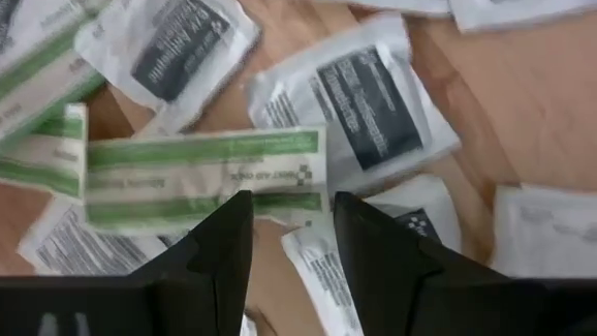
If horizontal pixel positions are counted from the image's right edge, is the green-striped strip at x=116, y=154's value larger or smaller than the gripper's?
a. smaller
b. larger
b. larger
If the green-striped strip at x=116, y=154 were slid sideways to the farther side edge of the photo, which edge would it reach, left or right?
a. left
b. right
b. right
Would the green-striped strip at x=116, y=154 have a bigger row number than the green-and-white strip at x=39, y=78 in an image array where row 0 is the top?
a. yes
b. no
a. yes
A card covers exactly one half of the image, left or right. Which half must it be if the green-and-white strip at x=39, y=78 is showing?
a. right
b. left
a. right
